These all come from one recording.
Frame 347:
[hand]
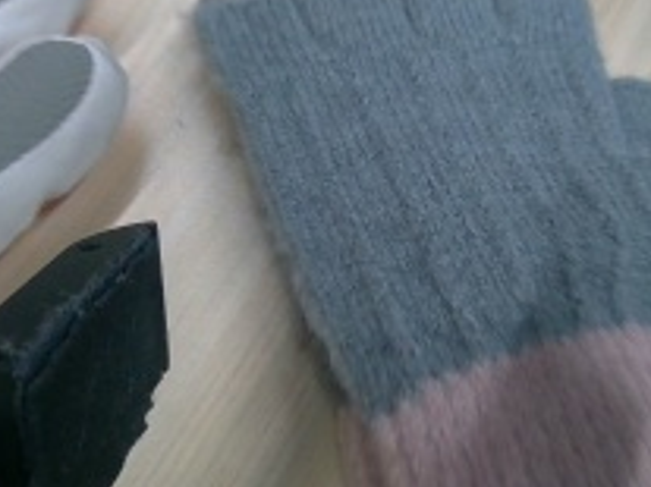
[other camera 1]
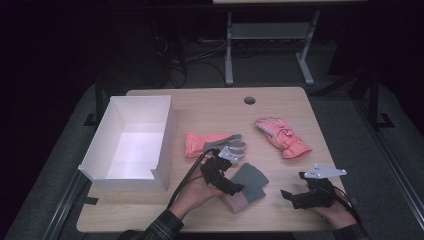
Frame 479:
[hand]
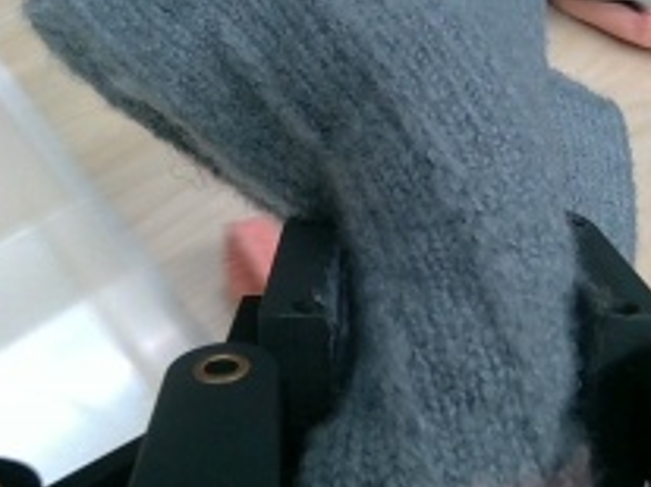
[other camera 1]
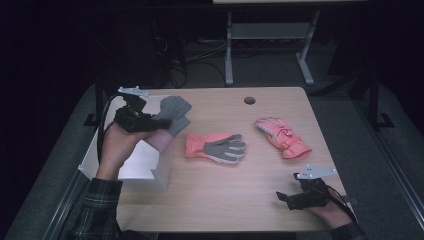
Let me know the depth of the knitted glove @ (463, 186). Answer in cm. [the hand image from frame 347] 13.5cm.
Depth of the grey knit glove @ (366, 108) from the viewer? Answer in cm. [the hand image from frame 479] 8.0cm.
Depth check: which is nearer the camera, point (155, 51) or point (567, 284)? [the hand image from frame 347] Point (567, 284).
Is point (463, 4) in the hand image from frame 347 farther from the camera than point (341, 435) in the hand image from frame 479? Yep.
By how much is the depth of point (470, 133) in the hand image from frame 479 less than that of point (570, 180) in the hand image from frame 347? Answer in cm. 5.8cm.
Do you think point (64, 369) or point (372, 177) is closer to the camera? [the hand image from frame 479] Point (372, 177).
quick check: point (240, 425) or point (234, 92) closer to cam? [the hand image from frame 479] Point (240, 425).
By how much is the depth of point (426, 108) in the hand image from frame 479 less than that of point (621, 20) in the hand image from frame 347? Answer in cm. 10.3cm.
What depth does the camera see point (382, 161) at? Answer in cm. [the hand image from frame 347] 13.8cm.
